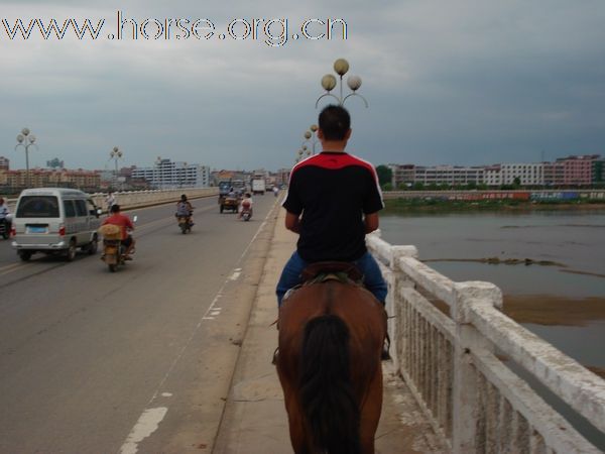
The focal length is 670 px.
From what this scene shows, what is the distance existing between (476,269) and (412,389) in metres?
21.3

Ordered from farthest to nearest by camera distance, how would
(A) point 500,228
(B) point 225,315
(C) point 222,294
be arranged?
(A) point 500,228 > (C) point 222,294 > (B) point 225,315

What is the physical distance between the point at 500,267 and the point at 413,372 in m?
22.4

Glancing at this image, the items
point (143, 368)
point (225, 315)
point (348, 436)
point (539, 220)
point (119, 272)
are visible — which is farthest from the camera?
point (539, 220)

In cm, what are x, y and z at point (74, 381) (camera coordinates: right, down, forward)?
(-240, 163, 705)

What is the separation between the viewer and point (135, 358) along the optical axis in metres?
8.03

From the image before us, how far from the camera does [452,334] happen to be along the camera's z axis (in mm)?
4242

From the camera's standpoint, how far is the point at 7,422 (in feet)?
19.1

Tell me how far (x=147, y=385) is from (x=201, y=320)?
3.49m

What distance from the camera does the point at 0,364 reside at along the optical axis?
25.5 feet

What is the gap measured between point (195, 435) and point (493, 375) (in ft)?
9.69

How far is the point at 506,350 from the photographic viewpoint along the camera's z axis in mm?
3062

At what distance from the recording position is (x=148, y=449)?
5.19m

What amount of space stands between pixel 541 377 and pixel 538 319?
45.2 feet

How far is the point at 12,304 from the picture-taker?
464 inches

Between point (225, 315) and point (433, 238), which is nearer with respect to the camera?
point (225, 315)

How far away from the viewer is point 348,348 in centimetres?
316

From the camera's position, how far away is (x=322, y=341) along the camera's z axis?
312cm

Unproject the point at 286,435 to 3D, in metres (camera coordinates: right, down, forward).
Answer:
(-0.12, 1.65, 5.32)

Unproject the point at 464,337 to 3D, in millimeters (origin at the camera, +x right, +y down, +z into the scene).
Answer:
(934, 637, 3871)

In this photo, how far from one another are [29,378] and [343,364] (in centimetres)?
524

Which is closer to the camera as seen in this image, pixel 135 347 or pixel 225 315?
pixel 135 347

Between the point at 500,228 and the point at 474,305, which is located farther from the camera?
the point at 500,228
